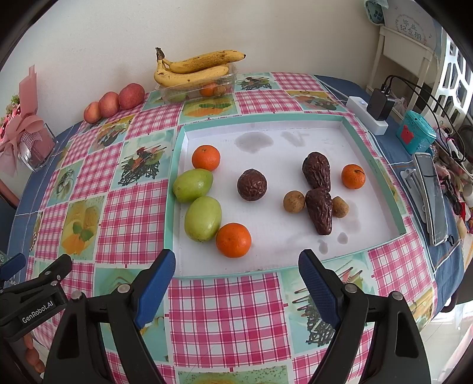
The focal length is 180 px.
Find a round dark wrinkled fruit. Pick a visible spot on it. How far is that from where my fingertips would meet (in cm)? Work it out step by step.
Where the fingertips would meet: at (237, 253), depth ≈ 12.9 cm
Round dark wrinkled fruit: at (251, 185), depth ≈ 19.8 cm
Forward = object depth - fingertip depth = 19.8 - 12.9 = 6.9 cm
Right of the fingertips ≈ 1.6 cm
Down from the fingertips ≈ -5.6 cm
Total distance = √(forward² + right² + down²) = √(6.9² + 1.6² + (-5.6)²) = 9.0 cm
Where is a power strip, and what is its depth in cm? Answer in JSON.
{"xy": [367, 115], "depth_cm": 28.4}
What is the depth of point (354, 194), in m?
0.214
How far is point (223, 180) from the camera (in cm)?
23.9
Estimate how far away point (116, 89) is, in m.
0.398
